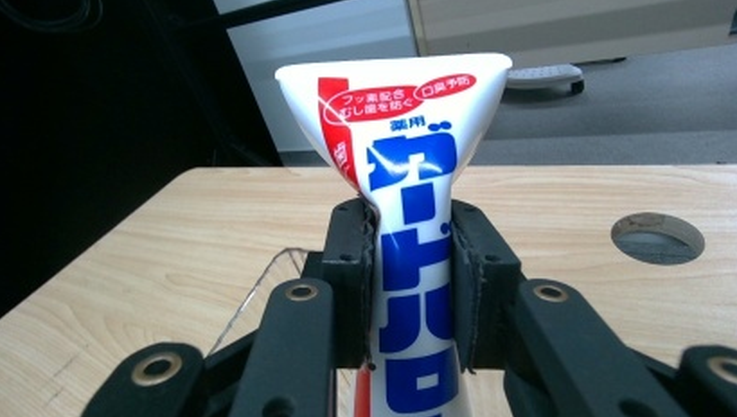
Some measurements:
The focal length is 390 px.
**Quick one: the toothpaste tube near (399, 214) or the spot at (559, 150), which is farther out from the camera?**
spot at (559, 150)

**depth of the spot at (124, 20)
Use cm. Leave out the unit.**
117.7

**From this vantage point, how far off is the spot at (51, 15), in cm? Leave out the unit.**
102.4

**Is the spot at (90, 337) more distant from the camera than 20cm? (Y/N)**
Y

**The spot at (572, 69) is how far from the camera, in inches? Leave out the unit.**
61.6

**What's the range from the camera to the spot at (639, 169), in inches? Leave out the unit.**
12.1

